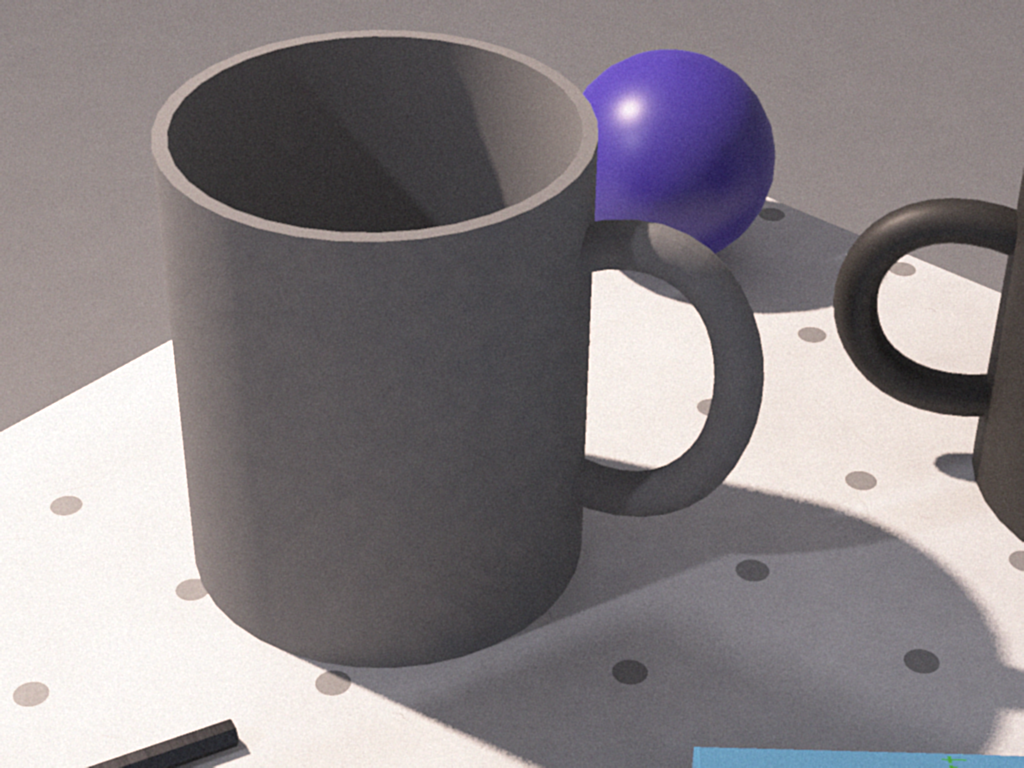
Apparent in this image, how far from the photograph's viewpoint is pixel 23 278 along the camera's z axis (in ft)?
7.395

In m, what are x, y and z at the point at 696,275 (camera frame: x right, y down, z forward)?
(0.035, -0.021, 0.381)

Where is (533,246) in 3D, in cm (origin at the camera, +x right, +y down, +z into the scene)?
(0.4, -2.5, 36.8)

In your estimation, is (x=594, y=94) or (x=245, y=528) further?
(x=594, y=94)

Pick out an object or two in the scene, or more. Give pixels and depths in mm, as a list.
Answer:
- ball (681, 145): 503 mm

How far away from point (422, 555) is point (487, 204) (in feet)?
0.278

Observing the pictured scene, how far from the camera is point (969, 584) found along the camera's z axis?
43.5 cm

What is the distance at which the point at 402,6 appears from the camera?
112.44 inches

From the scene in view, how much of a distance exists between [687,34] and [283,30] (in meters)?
0.563

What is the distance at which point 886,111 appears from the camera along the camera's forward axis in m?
2.609

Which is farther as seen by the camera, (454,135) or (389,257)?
(454,135)

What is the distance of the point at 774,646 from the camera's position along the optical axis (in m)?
0.418

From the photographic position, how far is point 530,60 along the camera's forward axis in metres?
0.412

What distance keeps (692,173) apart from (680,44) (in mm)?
2306

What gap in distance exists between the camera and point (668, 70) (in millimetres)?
511

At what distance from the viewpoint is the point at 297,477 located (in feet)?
1.266

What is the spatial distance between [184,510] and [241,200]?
2.94 inches

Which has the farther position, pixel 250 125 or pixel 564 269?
pixel 250 125
